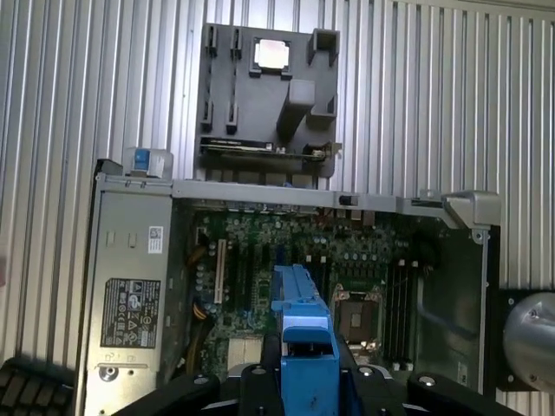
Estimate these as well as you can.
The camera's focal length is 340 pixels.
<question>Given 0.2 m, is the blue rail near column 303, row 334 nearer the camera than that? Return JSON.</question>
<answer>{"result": true}</answer>
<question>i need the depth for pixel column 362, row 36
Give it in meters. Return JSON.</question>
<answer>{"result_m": 0.539}</answer>
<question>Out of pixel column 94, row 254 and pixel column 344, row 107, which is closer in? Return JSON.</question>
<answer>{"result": "pixel column 94, row 254"}</answer>
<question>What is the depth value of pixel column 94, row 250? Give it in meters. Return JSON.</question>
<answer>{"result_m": 0.314}</answer>
